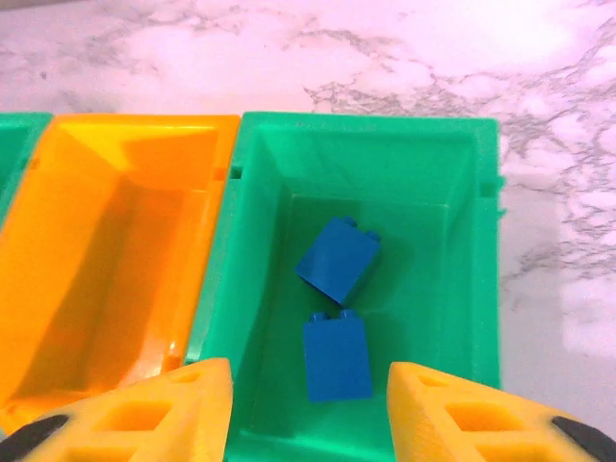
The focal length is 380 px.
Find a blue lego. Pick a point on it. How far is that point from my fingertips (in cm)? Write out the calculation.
Where the fingertips would meet: pixel (310, 380), depth: about 9.3 cm
Blue lego: pixel (334, 342), depth: about 18.8 cm
Forward = object depth - fingertip depth = 18.8 - 9.3 = 9.5 cm
Right of the fingertips: about 1.3 cm
Down from the fingertips: about 1.8 cm
Straight-line distance = sqrt(forward^2 + right^2 + down^2) = sqrt(9.5^2 + 1.3^2 + 1.8^2) = 9.8 cm
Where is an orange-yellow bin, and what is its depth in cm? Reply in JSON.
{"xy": [108, 233], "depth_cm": 26.5}
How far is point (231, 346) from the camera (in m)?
0.176
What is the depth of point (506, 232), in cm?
22.4
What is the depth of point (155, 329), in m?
0.244
